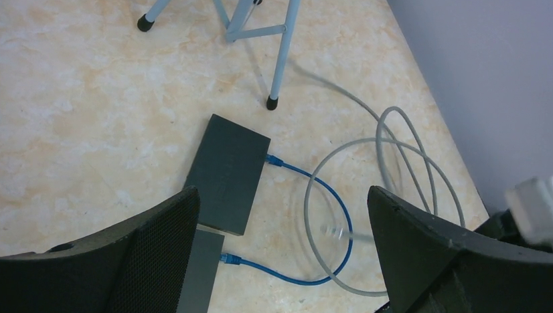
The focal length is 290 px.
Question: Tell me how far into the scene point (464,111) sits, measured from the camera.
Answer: 736 millimetres

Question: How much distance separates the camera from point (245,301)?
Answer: 405 millimetres

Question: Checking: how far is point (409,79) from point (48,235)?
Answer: 766 millimetres

